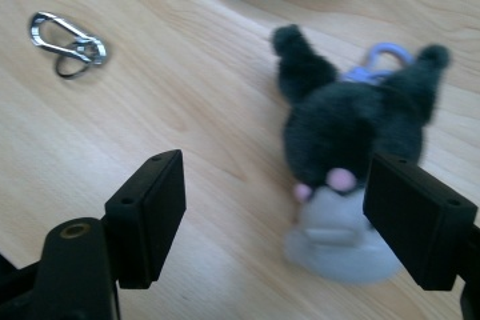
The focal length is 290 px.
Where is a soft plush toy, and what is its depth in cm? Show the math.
Position in the image: (355, 119)
Opposite edges: (329, 278), (356, 79)
Apparent size = √((356 - 329)² + (278 - 79)²) = 201 px
Real size ≈ 9.5 cm
Depth = focal length · real size / apparent size = 290 · 9.5 / 201 = 13.7 cm
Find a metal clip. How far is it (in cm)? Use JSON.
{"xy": [86, 50], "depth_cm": 18.4}
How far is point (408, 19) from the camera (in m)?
0.18
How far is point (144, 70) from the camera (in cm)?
18.9
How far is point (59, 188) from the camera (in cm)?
18.6
